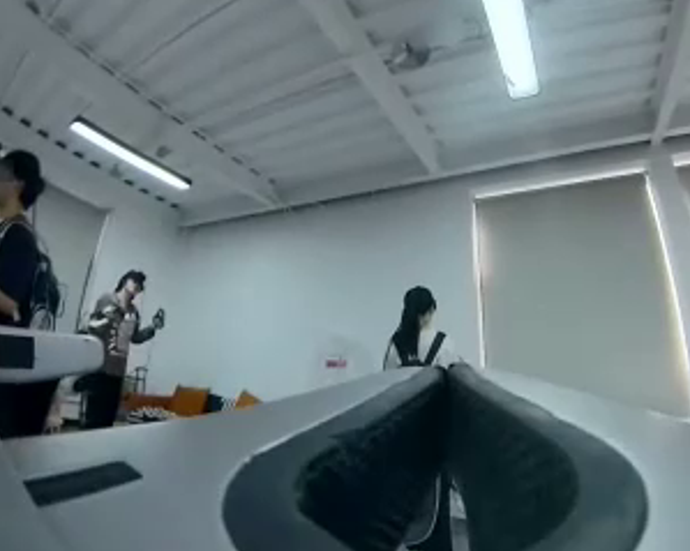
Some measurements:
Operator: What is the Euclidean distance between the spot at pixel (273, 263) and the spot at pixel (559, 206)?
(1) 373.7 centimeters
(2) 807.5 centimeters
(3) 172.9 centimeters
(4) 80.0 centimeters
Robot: (1) 373.7 centimeters
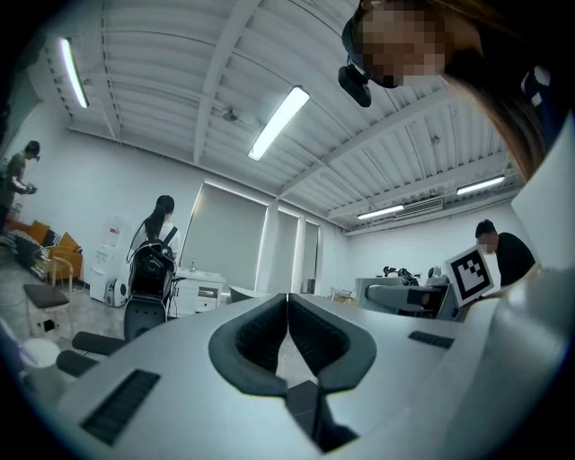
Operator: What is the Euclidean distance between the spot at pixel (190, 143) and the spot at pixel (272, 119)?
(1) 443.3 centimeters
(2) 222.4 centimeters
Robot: (2) 222.4 centimeters
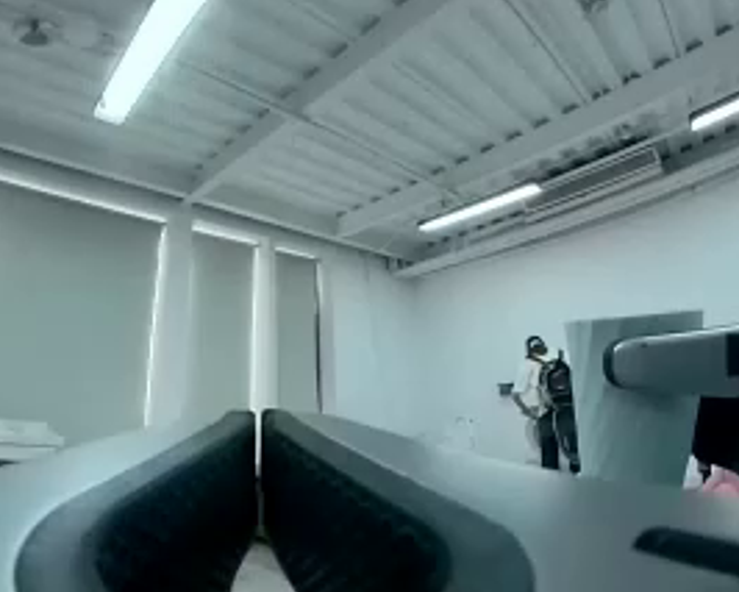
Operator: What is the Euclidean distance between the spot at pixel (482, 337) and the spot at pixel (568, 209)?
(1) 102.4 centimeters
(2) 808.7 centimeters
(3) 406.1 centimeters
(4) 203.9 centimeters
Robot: (4) 203.9 centimeters
